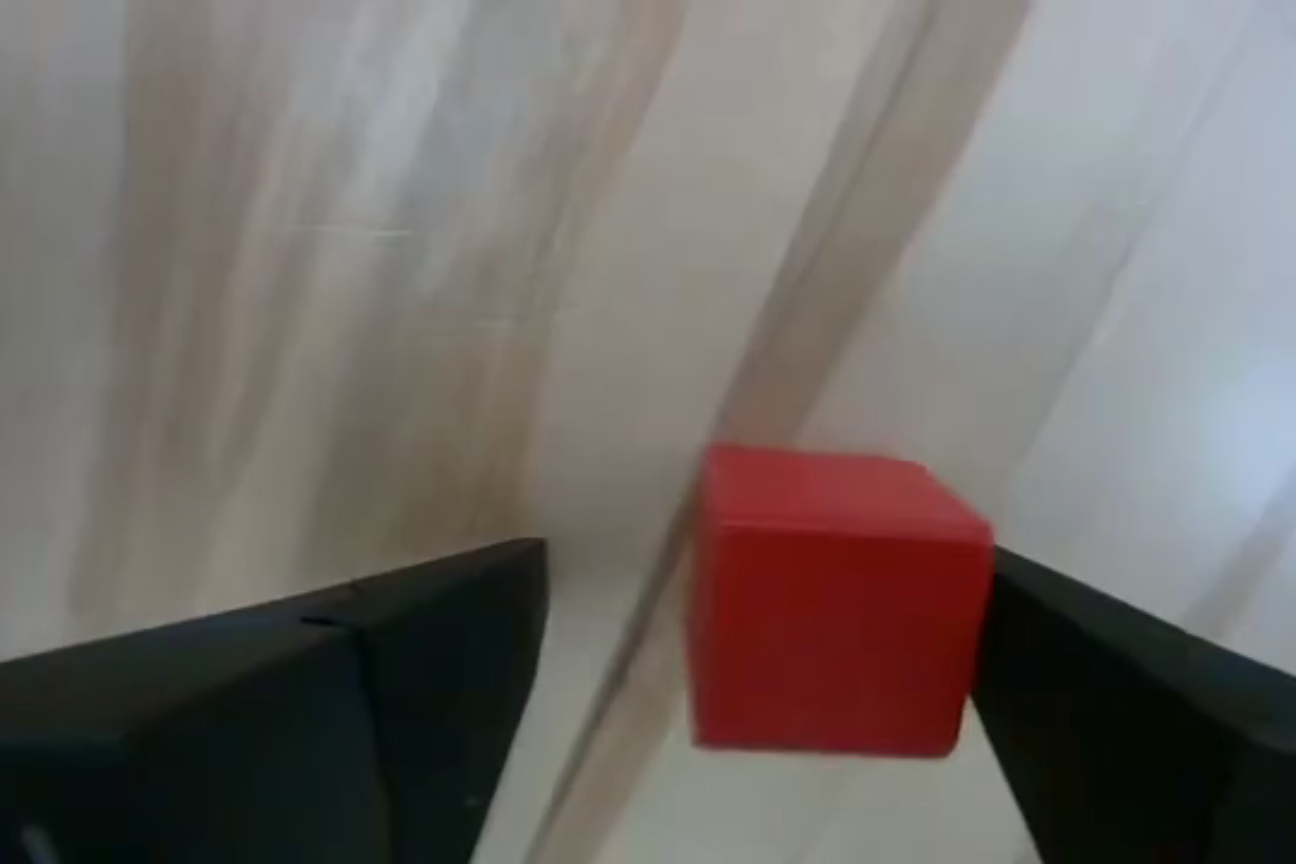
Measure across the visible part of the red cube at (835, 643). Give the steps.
True size ≈ 4.1 cm
Edge pixels: (826, 751), (853, 455)
Apparent size = √((853 - 826)² + (751 - 455)²) = 297 px
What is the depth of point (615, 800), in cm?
13.0
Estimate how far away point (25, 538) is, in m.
0.112
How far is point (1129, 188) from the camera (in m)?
0.114
